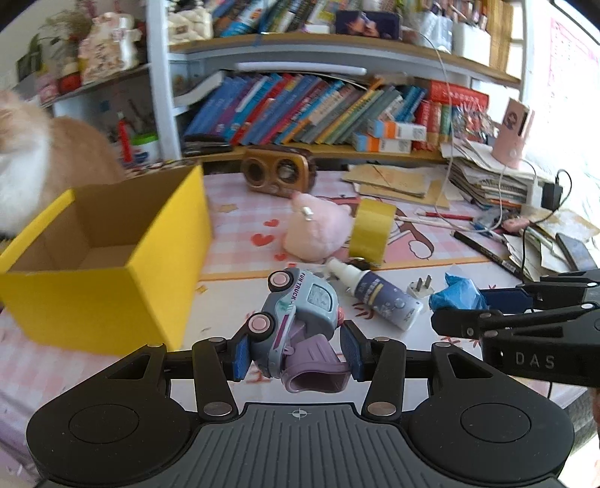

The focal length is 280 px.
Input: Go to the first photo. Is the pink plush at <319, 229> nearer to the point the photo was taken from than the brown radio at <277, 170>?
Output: Yes
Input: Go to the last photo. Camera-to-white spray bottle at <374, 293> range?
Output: 0.28 m
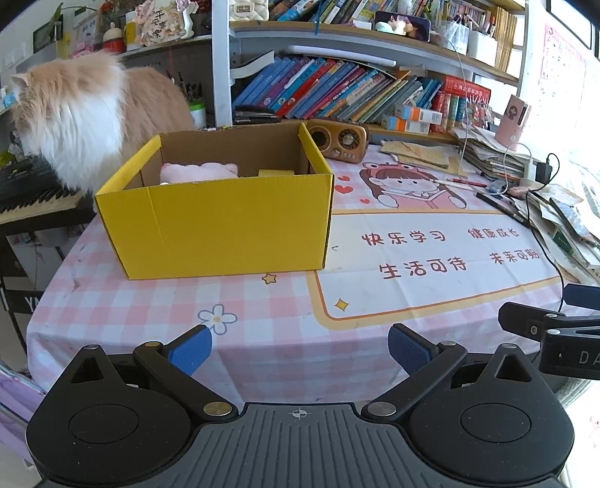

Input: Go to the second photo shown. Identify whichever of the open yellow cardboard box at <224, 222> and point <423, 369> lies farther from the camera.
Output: The open yellow cardboard box at <224, 222>
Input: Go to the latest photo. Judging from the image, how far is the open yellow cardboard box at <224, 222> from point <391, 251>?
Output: 0.21 m
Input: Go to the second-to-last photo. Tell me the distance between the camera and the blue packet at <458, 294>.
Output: 0.17 m
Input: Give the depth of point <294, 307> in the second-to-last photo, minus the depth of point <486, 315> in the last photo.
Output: -0.14 m
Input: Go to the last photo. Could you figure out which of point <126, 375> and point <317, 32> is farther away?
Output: Point <317, 32>
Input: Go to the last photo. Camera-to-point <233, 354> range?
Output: 0.24 m
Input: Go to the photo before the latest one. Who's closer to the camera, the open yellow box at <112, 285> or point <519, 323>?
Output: Point <519, 323>
